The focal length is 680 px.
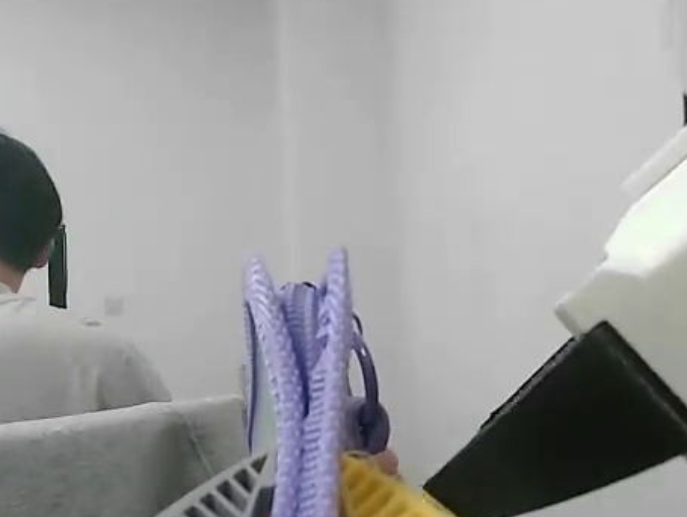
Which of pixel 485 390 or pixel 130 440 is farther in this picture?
pixel 485 390

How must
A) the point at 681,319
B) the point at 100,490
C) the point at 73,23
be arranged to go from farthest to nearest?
the point at 73,23, the point at 100,490, the point at 681,319

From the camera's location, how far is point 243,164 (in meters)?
2.193

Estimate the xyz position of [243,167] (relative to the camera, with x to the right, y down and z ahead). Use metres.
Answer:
(-0.317, -0.290, 2.193)

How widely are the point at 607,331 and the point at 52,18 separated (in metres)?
2.394

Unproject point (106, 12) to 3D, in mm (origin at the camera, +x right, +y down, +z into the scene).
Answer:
(-744, -769, 2187)

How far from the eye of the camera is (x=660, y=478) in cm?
105.8

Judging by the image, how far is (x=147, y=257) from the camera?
2194 millimetres

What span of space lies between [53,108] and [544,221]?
161.4cm

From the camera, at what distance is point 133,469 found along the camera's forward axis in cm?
55.0

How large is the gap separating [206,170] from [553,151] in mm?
1220

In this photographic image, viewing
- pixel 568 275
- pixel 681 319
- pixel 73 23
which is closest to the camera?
pixel 681 319

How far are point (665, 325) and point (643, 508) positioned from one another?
1.123m

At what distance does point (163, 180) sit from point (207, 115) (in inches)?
9.81

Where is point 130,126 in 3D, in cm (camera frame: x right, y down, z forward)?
(-67.7, -41.9, 219.7)

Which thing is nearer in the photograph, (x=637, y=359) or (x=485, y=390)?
(x=637, y=359)

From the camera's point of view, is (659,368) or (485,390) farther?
(485,390)

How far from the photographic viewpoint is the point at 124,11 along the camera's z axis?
2189 millimetres

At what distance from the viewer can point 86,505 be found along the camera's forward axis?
1.719 feet

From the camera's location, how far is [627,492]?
1.130m

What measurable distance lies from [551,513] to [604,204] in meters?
0.608

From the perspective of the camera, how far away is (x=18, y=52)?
2184 millimetres

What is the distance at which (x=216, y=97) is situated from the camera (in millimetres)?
2200
